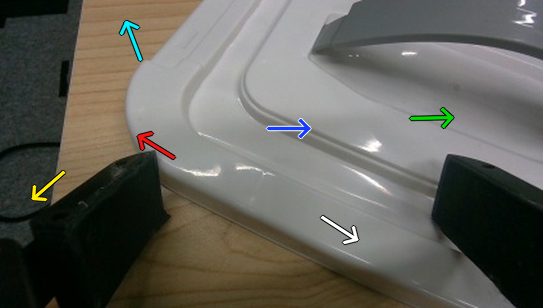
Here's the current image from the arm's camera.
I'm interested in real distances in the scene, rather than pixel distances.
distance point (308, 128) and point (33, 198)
34.4 inches
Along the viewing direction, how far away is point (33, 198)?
27.9 inches
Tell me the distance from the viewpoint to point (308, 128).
4.3 inches
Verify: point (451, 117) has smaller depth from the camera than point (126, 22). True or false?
True
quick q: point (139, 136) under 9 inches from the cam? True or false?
True
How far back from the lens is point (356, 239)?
3.5 inches
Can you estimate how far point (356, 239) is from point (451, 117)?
2.9 inches
